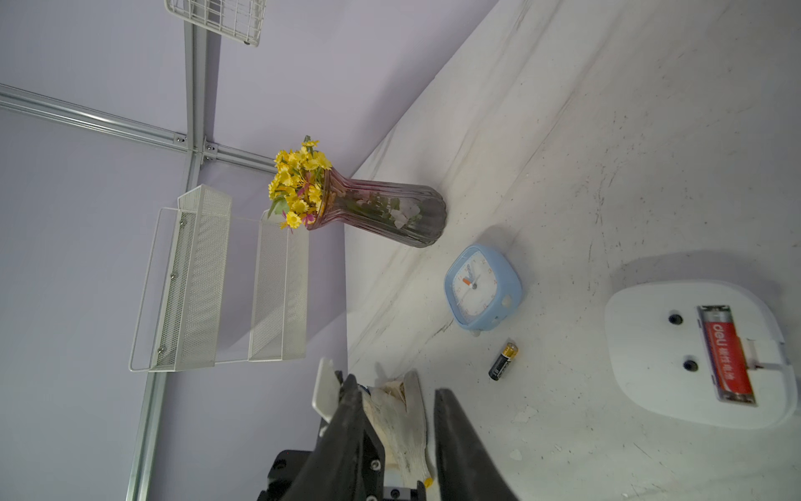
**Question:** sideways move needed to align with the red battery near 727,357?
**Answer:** 8.5 inches to the right

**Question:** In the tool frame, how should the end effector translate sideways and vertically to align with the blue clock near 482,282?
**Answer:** 4.3 inches to the right, 4.5 inches down

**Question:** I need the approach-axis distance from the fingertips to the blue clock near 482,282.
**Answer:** 9.4 inches

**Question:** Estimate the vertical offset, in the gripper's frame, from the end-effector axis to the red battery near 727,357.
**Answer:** 2.2 inches down

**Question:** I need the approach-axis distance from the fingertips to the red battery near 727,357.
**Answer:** 2.8 inches

